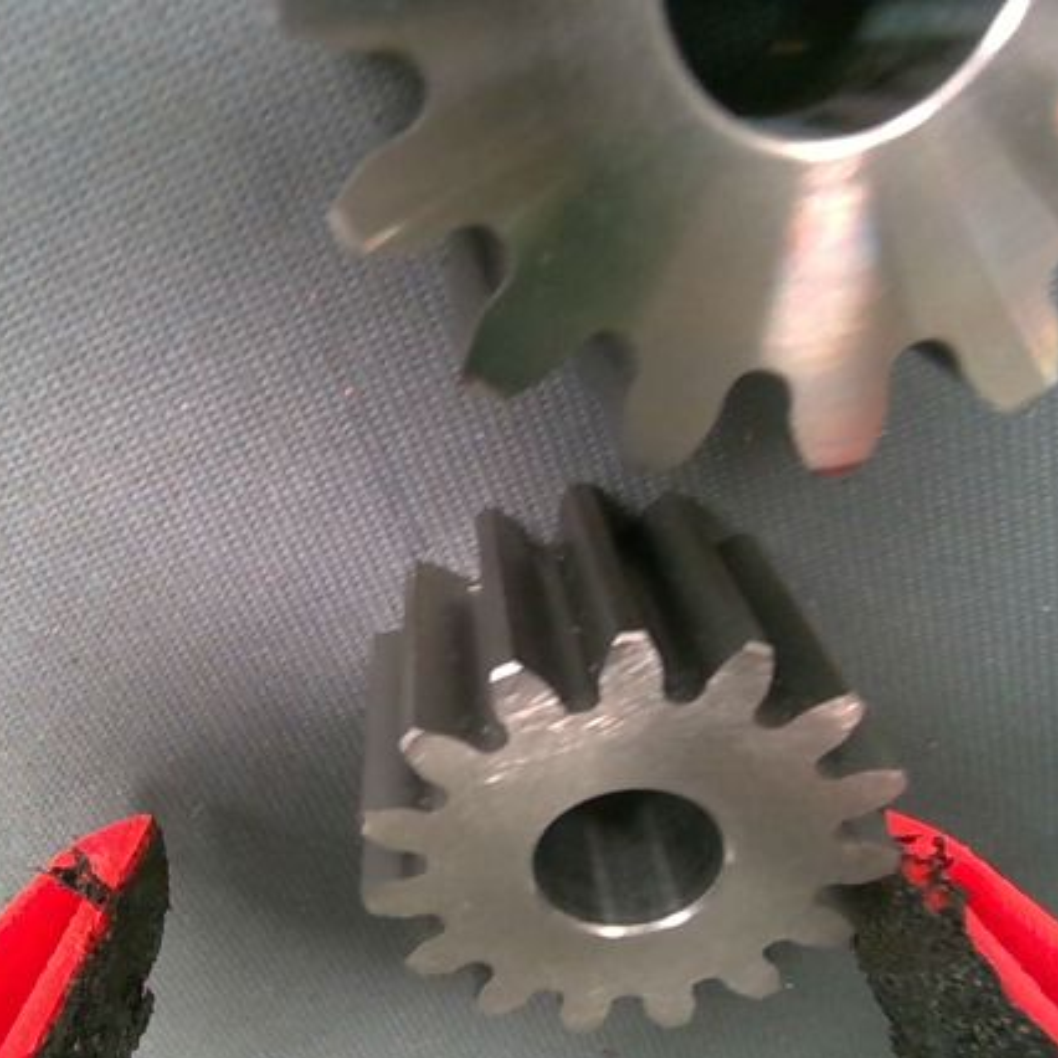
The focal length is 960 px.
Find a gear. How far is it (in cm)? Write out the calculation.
Location: (607, 721)
Opposite edges: (369, 742), (902, 783)
Span in pixels = √((902 − 369)² + (783 − 742)²) = 535 px
Physical span ≈ 4.1 cm
Distance = focal length × physical span / span in pixels = 960 × 4.1 / 535 = 7.4 cm
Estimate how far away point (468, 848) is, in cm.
7.4
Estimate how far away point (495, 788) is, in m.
0.071
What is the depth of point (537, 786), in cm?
7.1
